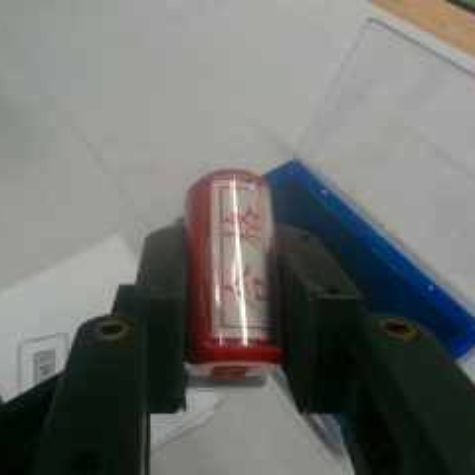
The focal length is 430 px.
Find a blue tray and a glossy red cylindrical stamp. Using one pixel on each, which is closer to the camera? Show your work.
Blue tray: pixel (373, 264), depth ≈ 21.3 cm
Glossy red cylindrical stamp: pixel (230, 270), depth ≈ 8.9 cm
Compare the depths: 8.9 < 21.3
Closer: glossy red cylindrical stamp
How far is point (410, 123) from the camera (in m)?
0.22
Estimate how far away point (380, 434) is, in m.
0.06
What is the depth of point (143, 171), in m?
0.28
